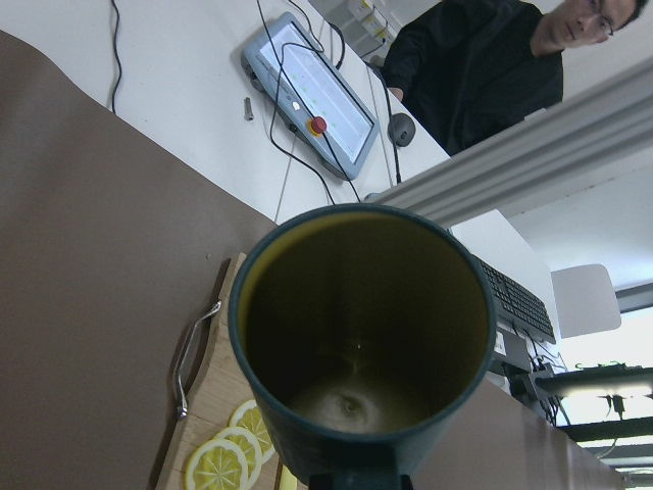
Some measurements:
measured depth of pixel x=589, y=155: 394mm.
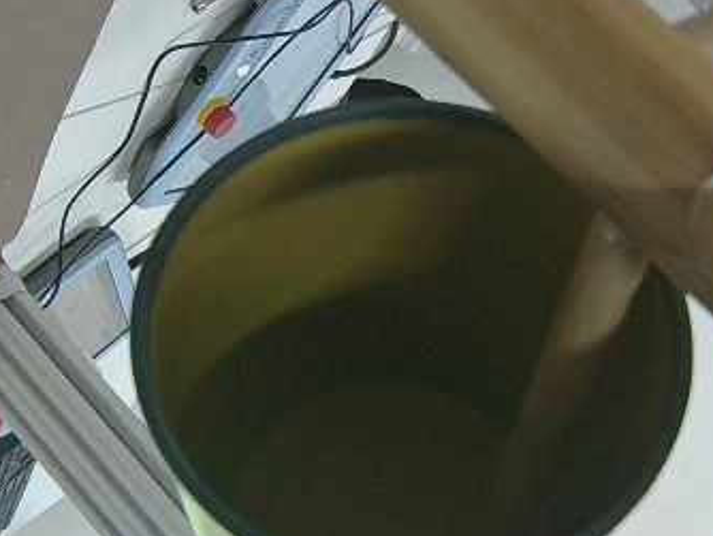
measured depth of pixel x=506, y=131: 149mm.
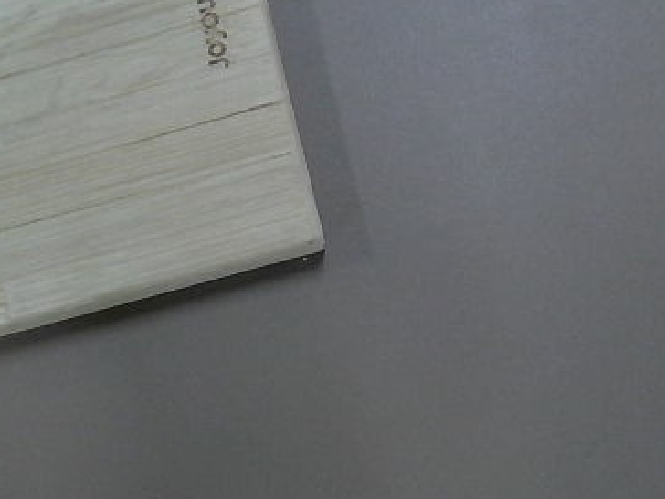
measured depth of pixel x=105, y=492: 368mm.
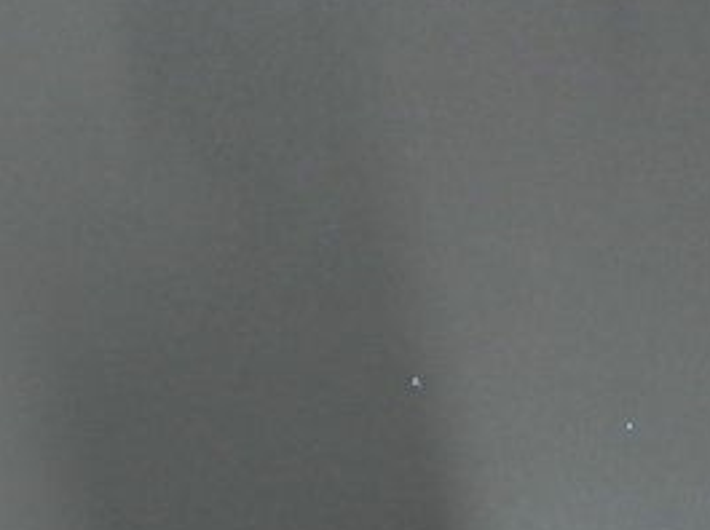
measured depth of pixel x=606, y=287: 306mm.
